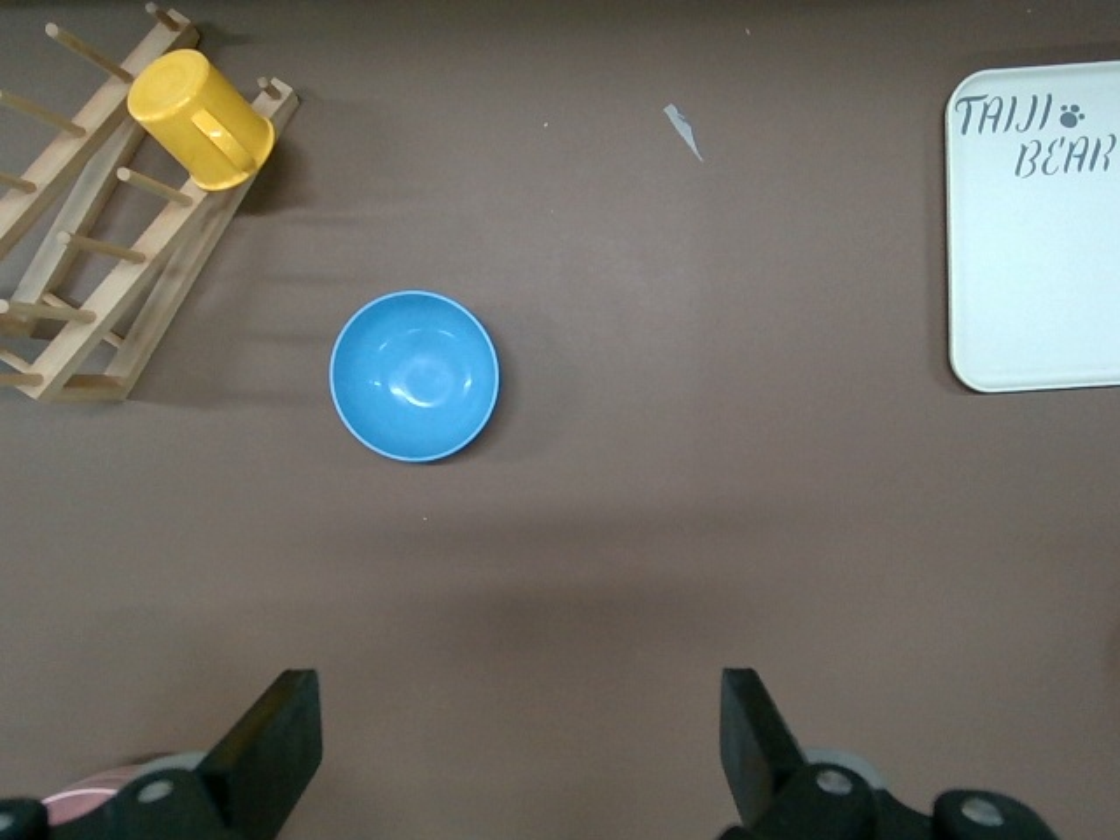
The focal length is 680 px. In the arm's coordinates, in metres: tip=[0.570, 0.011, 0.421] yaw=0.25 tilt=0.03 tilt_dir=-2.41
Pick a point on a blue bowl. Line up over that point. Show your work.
Blue bowl: at (413, 359)
Going straight down, the gripper lands at: (569, 449)
Error right in the image ≈ -0.128 m
Error up in the image ≈ 0.079 m
Image right, in the arm's axes = (cos(yaw), sin(yaw)) = (cos(0.25), sin(0.25)) = (0.969, 0.247)
Image up, in the arm's axes = (-sin(yaw), cos(yaw)) = (-0.247, 0.969)
Move = error right * image right + error up * image up = -0.128 * (0.969, 0.247) + 0.079 * (-0.247, 0.969) = (-0.144, 0.045) m
New position = tip + move = (0.570, 0.011) + (-0.144, 0.045) = (0.426, 0.056) m
Length of the move = sqrt((-0.144)^2 + 0.045^2) = 0.151 m
Lined up before the move (within 0.02 m)? 0.151 >= 0.02, so no
